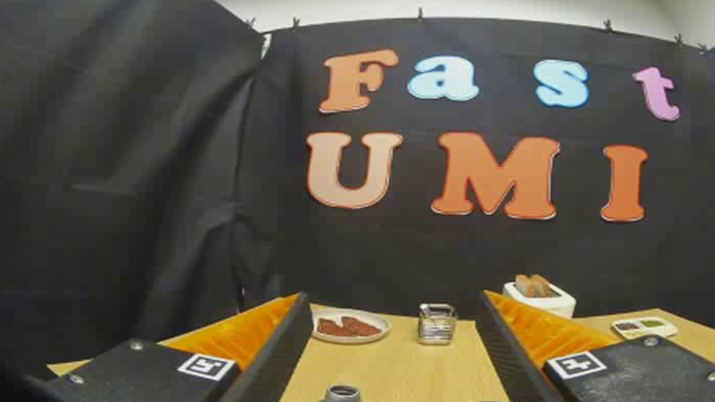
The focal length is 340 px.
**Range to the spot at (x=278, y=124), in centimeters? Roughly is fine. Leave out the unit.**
130

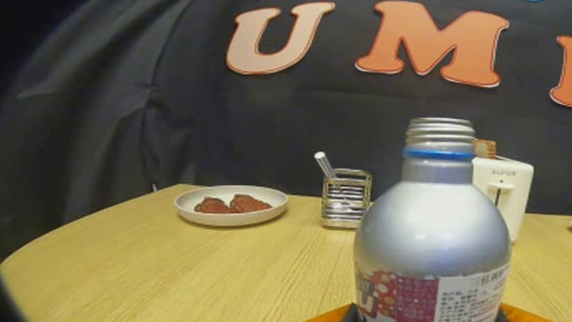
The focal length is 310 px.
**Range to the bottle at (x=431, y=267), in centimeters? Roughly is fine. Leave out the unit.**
9

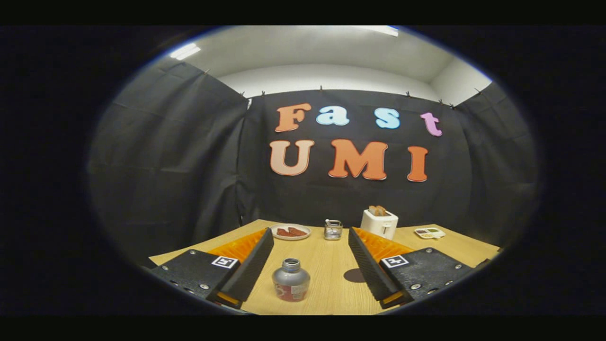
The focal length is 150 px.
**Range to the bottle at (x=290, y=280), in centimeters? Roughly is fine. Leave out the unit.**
24

